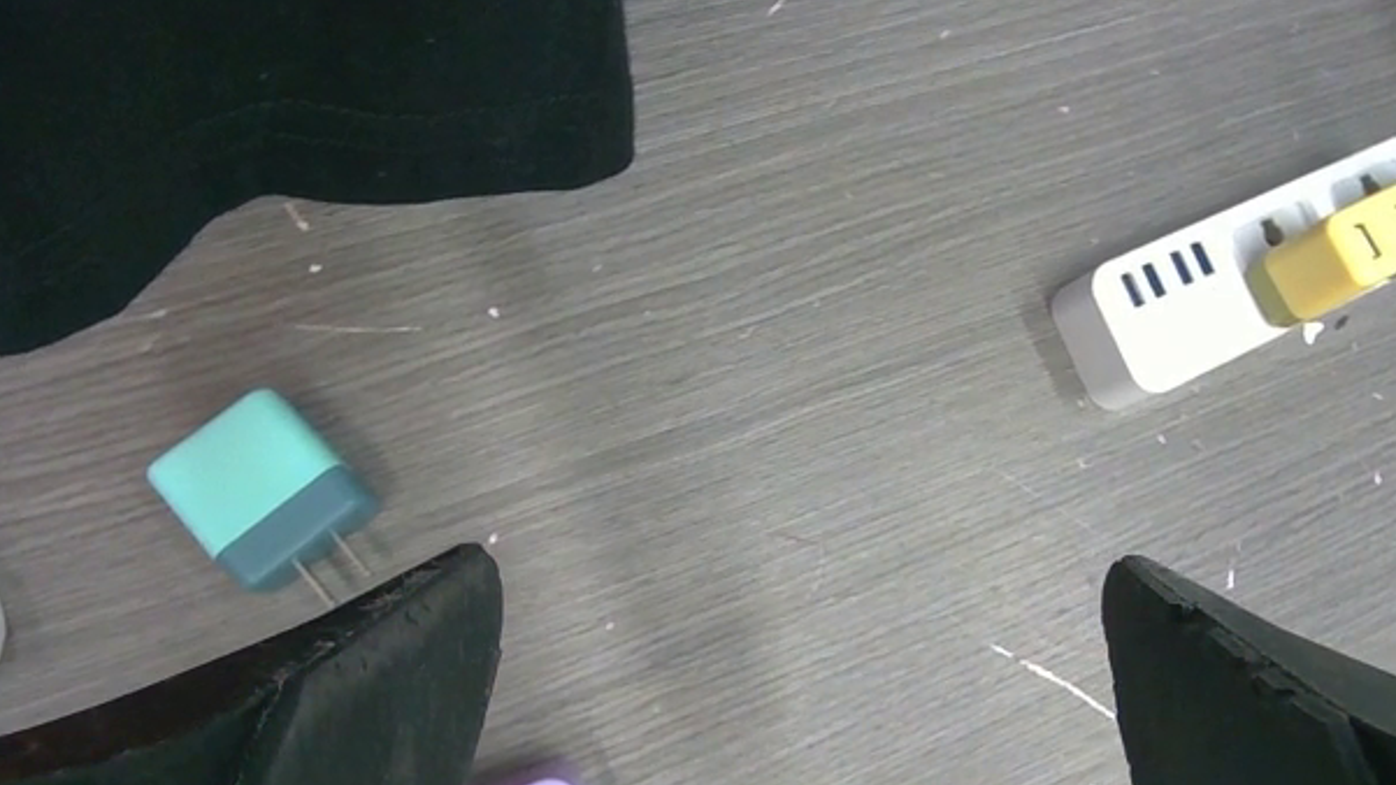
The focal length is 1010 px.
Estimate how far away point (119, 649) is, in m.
0.287
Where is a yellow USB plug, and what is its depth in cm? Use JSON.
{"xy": [1378, 235], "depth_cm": 31.2}
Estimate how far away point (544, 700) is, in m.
0.311
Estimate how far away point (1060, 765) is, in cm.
34.5
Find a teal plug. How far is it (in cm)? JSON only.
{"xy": [263, 495], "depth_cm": 27.7}
